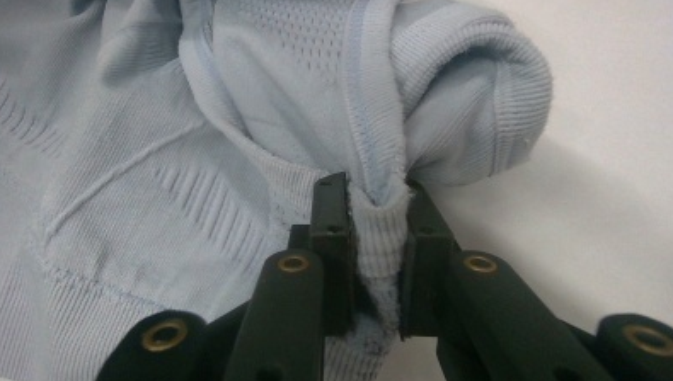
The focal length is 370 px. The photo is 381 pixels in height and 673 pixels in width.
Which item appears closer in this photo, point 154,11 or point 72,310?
point 72,310

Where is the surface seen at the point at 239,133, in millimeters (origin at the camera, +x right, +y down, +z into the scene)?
(-32, -19, 121)

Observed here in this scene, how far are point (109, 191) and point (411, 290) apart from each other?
13.2cm

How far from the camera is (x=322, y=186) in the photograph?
92mm

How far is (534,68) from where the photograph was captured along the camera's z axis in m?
0.088

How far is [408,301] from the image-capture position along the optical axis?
0.080m

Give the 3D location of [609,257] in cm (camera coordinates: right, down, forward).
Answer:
(9.3, 2.3, 12.8)

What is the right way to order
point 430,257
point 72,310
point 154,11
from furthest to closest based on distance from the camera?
point 154,11, point 72,310, point 430,257

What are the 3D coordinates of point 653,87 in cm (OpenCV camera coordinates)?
(12.7, -4.1, 15.0)

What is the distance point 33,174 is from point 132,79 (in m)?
0.067

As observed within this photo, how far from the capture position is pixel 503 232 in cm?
13.7

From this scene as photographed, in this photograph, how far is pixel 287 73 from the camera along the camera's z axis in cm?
9.9

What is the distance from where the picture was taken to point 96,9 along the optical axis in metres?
0.168

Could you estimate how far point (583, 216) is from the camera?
13.4cm

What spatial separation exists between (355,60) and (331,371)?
75 millimetres

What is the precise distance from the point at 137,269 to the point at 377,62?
11.1 centimetres

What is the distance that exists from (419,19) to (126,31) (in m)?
0.134

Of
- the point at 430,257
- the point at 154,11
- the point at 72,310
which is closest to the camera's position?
the point at 430,257

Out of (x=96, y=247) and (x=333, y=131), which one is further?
(x=96, y=247)

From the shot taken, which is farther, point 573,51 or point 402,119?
point 573,51

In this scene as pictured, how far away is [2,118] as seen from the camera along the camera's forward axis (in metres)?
0.179

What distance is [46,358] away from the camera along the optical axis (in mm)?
127
